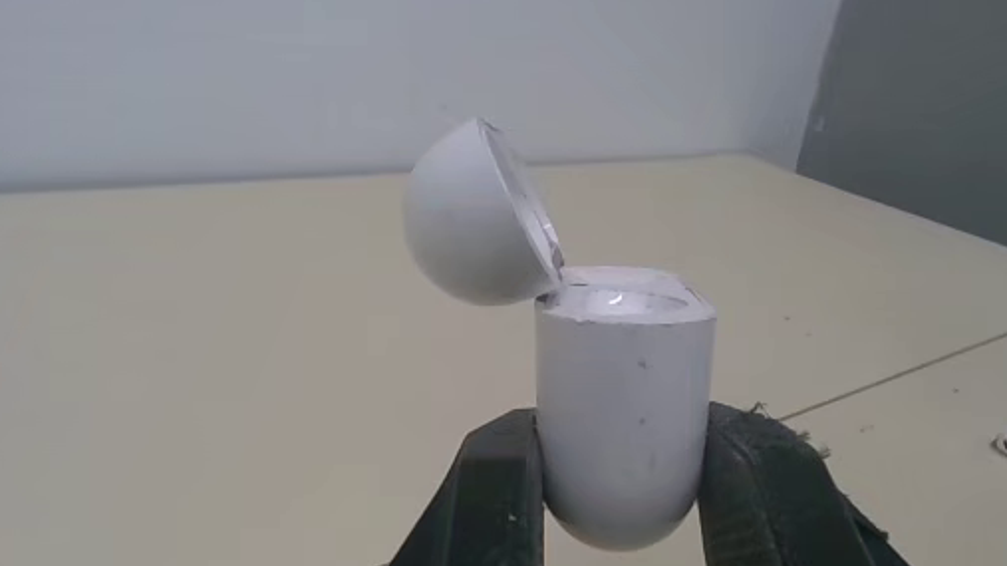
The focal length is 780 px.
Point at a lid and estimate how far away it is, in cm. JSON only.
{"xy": [481, 235], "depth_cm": 8.2}
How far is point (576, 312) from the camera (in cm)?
8.2
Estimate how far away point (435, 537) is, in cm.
6.9
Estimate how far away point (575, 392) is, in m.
0.082
